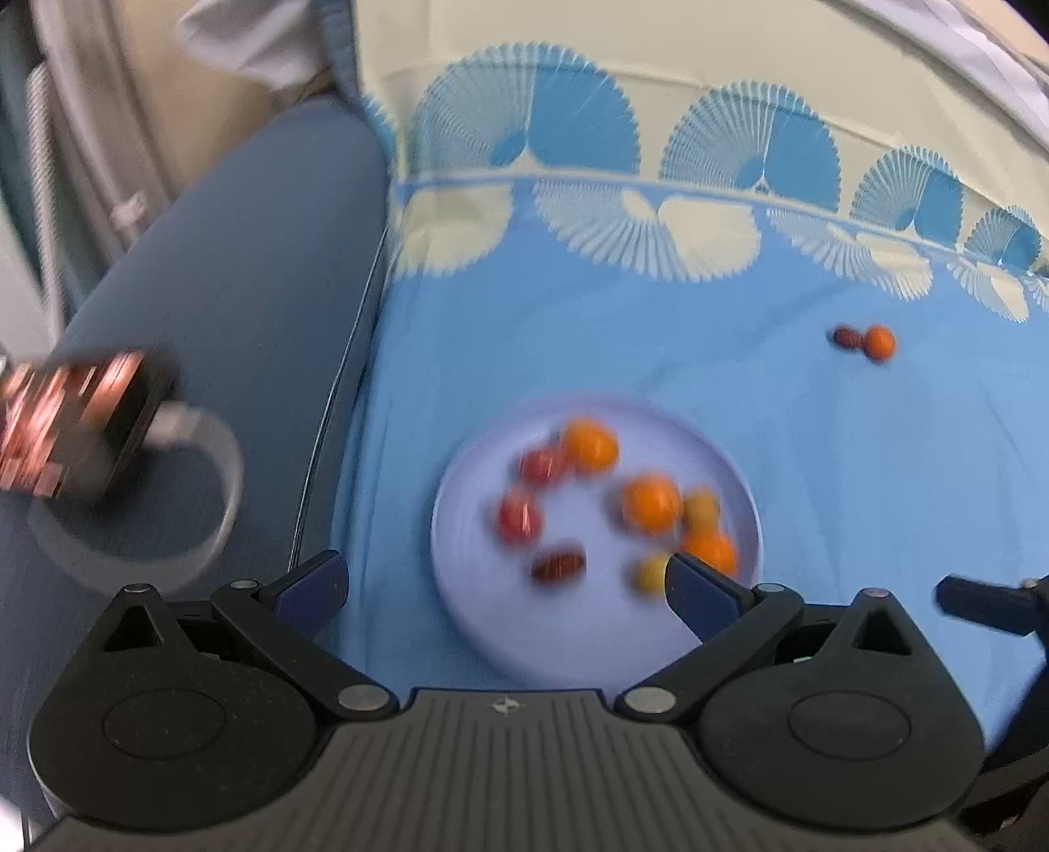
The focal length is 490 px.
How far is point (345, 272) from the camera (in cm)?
35.9
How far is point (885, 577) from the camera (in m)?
0.260
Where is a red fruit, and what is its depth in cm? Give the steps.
Location: (518, 522)
Edges: (519, 490), (519, 544)
Size in pixels = 544 - 490 = 54 px
Physical size: about 3.2 cm
Depth = focal length * physical size / size in pixels = 490 * 3.2 / 54 = 29.0 cm
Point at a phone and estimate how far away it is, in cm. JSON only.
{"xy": [111, 398], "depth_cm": 15.8}
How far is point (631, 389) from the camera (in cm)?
37.2
